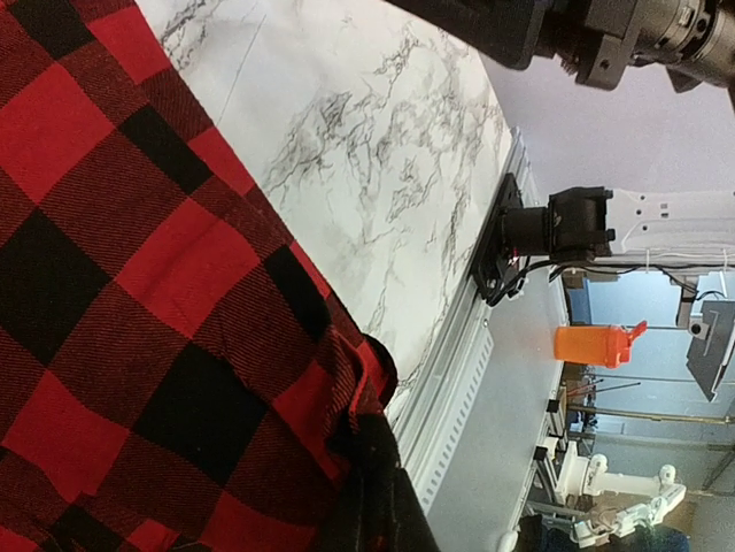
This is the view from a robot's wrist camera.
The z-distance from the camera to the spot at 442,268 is 36.2 centimetres.
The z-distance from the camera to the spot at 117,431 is 11.4 centimetres.
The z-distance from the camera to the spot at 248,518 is 13.7 centimetres.
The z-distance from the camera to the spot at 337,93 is 25.1 centimetres.
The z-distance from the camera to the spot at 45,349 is 9.7 centimetres.
